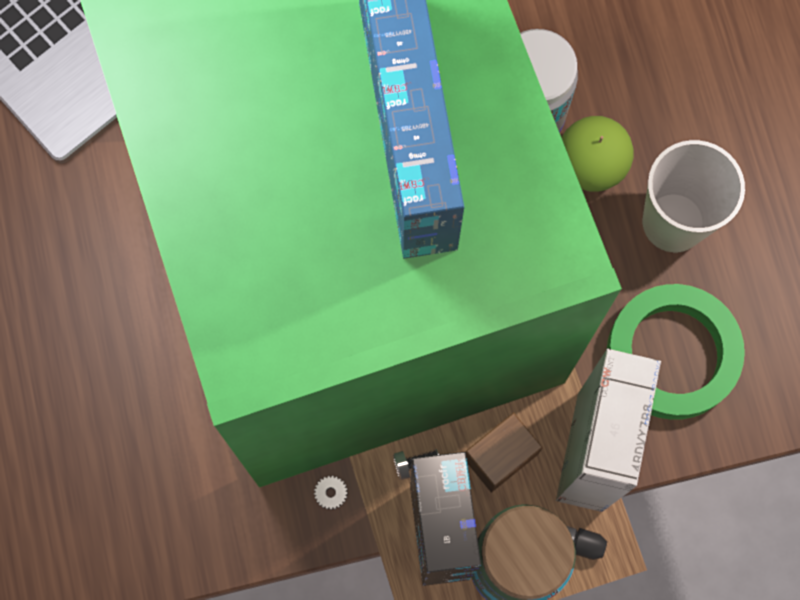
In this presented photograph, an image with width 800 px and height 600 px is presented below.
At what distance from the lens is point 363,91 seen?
951 mm

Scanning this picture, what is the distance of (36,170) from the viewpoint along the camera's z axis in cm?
126.6

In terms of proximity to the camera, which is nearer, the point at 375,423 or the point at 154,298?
the point at 375,423

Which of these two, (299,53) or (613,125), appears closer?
(299,53)

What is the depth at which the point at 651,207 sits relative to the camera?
1.173 metres

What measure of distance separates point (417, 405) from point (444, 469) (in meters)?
0.062

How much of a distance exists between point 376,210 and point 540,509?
0.270 m

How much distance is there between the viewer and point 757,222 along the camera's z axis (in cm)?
125.7

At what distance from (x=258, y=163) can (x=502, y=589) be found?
354 millimetres

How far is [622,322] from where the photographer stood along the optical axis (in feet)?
3.969

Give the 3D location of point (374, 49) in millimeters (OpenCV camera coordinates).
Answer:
(-15, -149, 867)

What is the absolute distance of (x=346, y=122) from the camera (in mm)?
946

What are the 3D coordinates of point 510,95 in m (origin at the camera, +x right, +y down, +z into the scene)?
(0.072, -0.133, 0.951)

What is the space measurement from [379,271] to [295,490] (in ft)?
1.101

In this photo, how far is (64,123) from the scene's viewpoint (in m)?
1.264

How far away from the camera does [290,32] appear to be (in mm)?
961
